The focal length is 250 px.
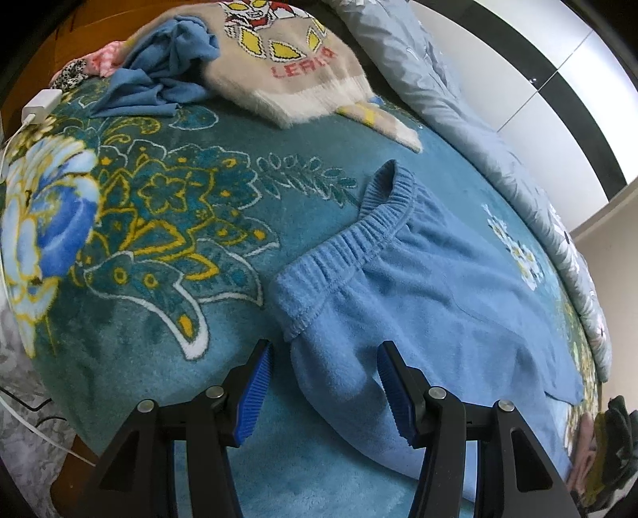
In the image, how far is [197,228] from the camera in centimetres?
13.4

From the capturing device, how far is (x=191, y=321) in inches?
4.38

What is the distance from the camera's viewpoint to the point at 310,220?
0.174m

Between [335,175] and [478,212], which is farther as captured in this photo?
[478,212]

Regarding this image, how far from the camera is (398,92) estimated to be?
0.420m

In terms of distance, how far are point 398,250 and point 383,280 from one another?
25 mm

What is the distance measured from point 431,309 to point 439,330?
0.016 m

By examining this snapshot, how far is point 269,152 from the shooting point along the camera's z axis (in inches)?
7.64

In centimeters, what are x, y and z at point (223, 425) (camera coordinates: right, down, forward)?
(-3.1, 4.5, 6.2)

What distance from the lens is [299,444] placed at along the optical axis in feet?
0.345

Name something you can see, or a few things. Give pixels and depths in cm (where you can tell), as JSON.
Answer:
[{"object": "crumpled blue garment", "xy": [168, 68]}, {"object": "grey floral quilt", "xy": [479, 132], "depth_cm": 46.3}, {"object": "white charger", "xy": [40, 104]}, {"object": "beige knitted sweater", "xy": [287, 64]}, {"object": "teal floral blanket", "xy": [160, 223], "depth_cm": 12.4}]

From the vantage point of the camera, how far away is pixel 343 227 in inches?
7.26

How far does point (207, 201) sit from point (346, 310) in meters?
0.115

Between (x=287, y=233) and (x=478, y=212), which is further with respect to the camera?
(x=478, y=212)

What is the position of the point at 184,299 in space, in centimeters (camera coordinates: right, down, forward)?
(-7.3, 1.0, 11.4)

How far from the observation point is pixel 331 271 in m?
0.123

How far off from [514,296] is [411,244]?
0.194 meters

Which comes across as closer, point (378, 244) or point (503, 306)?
point (378, 244)
